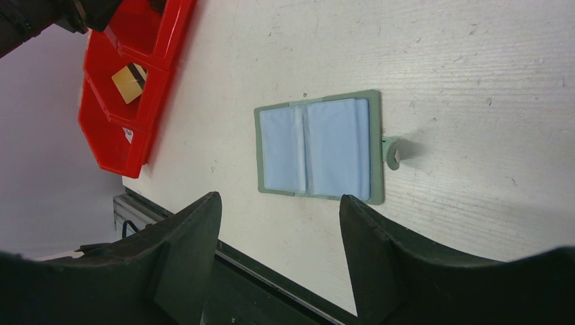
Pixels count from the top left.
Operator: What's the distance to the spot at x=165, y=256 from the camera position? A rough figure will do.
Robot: about 8 cm
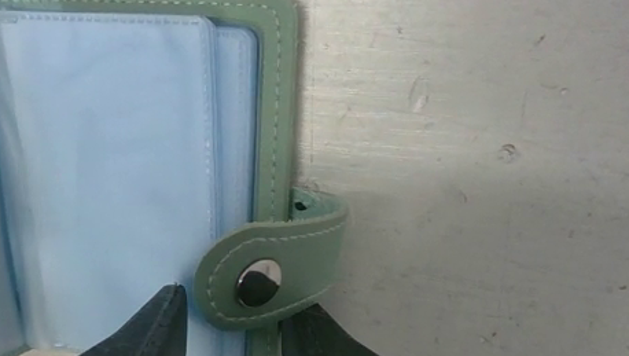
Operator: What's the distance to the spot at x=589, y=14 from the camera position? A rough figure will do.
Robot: about 12 cm
